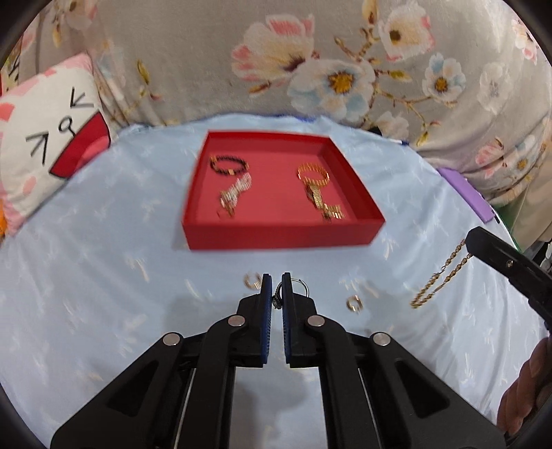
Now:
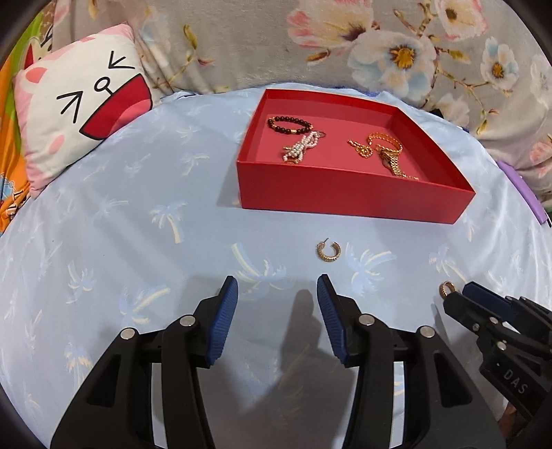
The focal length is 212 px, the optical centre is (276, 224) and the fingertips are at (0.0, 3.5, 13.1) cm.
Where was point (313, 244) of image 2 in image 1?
[242, 277]
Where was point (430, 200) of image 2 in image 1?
[341, 232]
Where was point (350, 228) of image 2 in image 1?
[273, 261]
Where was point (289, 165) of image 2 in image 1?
[222, 223]
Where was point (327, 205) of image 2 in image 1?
[252, 246]
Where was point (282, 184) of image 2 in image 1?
[216, 236]
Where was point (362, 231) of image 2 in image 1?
[283, 263]
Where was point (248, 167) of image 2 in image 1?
[191, 227]
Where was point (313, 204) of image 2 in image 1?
[243, 245]
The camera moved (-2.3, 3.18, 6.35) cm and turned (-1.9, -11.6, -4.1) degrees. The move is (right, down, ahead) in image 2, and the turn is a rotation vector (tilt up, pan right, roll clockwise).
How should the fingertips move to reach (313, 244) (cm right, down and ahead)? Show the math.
Same point in image 1: (242, 277)
Lens distortion: small
With the camera's turn undone = (242, 277) rotated by (1.9, 11.6, 4.1) degrees = (282, 268)
Shift in x = 282 - 313 = -31 px
Pixels from centre = 282 - 276 = 6 px
Depth = (focal length · move right - pixels from centre · move ahead) / shift = (212 · (-2.3) - 6 · 6.35) / (-31) = (-487.6 - 38.1) / (-31) = -525.7 / (-31) = 17.0 cm
Right of the camera = (x - centre x) · depth / focal length = (313 - 276) · 17.0 / 212 = 3.0 cm
Down from the camera = (y - centre y) · depth / focal length = (244 - 224) · 17.0 / 212 = 1.6 cm
Offset = (right, down, depth) - fingertips = (3.0, 1.6, 17.0) - (0.0, 3.5, 13.1) = (3.0, -1.9, 3.9) cm
Between the fingers? no
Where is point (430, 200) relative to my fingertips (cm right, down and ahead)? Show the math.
Same point in image 1: (341, 232)
Lens distortion: too large to triangulate
Depth by eye ≈ 16.0 cm
Right of the camera ≈ 14.4 cm
Down from the camera ≈ -2.2 cm
Offset = (right, down, depth) - fingertips = (14.4, -2.2, 16.0) - (0.0, 3.5, 13.1) = (14.4, -5.7, 2.9) cm
Between the fingers? no
